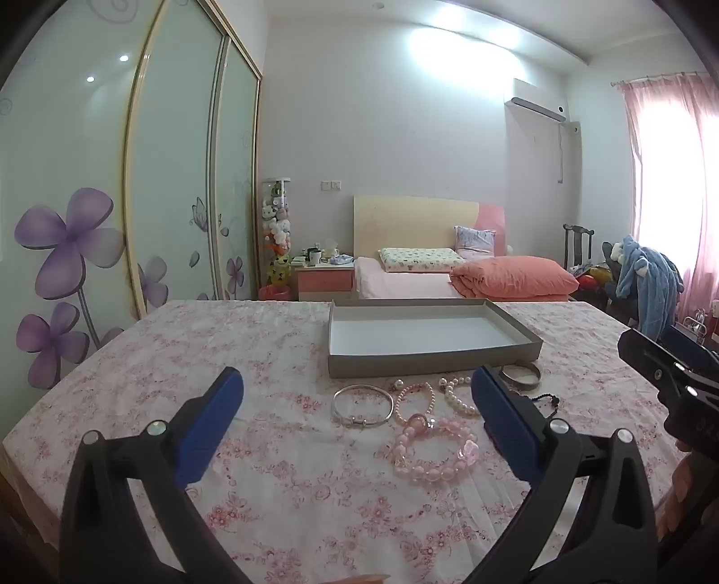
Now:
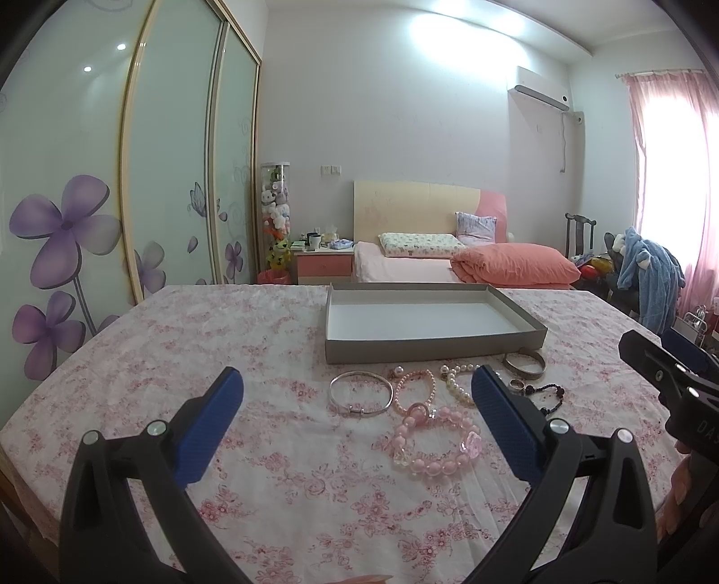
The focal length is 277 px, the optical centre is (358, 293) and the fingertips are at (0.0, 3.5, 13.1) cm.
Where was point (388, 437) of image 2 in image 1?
[390, 446]
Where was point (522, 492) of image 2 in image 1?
[518, 496]
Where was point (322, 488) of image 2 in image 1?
[327, 494]
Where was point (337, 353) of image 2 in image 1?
[339, 367]
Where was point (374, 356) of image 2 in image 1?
[375, 370]
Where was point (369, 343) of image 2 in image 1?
[370, 358]
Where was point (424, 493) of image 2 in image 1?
[424, 498]
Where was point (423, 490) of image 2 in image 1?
[423, 495]
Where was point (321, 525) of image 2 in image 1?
[326, 528]
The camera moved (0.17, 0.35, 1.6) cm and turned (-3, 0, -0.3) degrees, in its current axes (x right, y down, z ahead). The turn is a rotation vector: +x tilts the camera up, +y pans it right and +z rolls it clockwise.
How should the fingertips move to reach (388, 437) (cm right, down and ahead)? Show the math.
In image 1: (390, 446)
Lens distortion: too large to triangulate
Estimated depth ≈ 22.6 cm
Right of the camera ≈ 2.8 cm
Down from the camera ≈ 13.1 cm
Offset = (right, down, depth) - fingertips = (2.8, 13.1, 22.6) - (0.0, 3.5, 13.1) = (2.8, 9.6, 9.5) cm
Between the fingers? no
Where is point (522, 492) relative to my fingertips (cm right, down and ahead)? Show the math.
In image 1: (518, 496)
Lens distortion: too large to triangulate
Estimated depth ≈ 15.0 cm
Right of the camera ≈ 13.3 cm
Down from the camera ≈ 16.2 cm
Offset = (right, down, depth) - fingertips = (13.3, 16.2, 15.0) - (0.0, 3.5, 13.1) = (13.3, 12.7, 1.9) cm
Between the fingers? no
